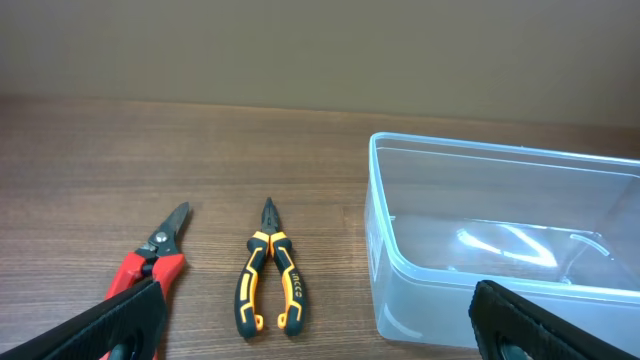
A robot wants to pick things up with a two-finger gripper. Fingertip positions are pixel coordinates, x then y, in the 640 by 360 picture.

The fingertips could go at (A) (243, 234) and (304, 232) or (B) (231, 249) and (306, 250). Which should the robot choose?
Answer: B

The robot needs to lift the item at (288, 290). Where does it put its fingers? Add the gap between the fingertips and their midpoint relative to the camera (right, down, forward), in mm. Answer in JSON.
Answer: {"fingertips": [[235, 257], [302, 254]], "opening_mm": 63, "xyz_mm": [-49, 72, 312]}

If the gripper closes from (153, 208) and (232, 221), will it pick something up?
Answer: No

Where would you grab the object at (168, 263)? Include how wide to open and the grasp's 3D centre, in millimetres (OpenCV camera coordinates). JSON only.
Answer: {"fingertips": [[144, 238], [195, 250]], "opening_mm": 54, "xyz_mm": [-146, 61, 312]}

